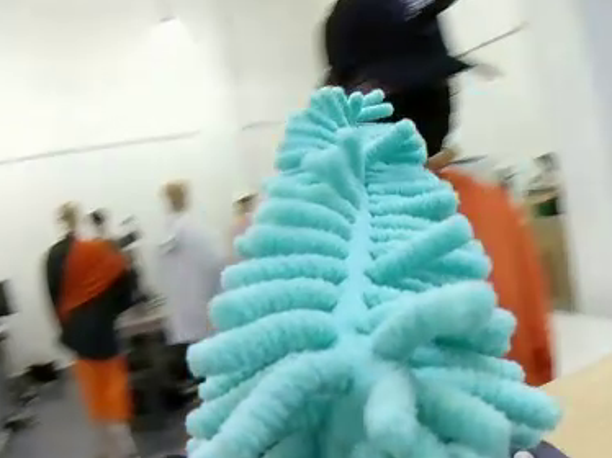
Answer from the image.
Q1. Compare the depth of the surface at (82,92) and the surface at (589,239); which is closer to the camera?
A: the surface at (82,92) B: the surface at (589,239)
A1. B

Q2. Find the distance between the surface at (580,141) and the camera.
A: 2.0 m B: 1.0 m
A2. A

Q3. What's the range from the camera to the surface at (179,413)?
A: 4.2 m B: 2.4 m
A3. A

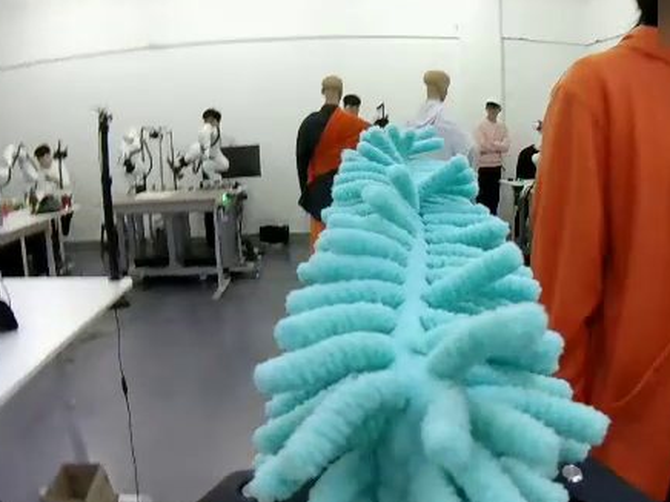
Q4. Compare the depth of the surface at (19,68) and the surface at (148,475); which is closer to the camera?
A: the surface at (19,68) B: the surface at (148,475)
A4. B

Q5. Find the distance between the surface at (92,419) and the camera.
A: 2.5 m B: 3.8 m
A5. A

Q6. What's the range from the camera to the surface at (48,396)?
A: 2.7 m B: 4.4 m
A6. A

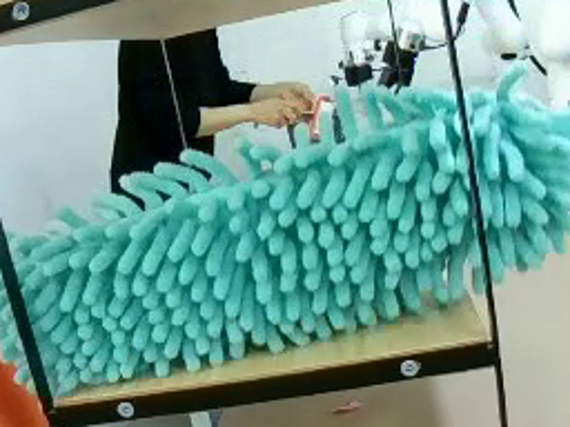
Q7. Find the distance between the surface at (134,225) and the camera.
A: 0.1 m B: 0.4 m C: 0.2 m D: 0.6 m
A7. B

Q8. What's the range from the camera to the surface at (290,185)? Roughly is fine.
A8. 0.3 m

